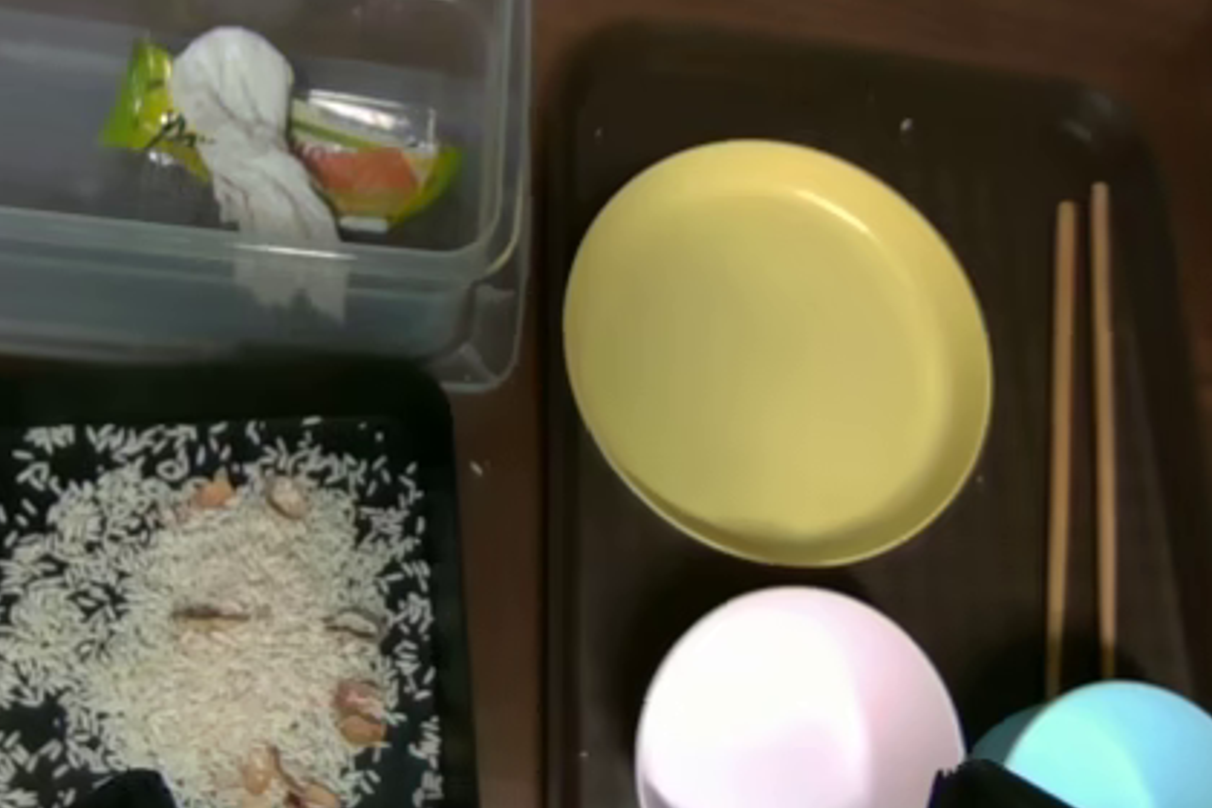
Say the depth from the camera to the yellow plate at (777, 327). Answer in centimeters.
~40.0 centimeters
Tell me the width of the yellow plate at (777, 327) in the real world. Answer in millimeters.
~182 millimeters
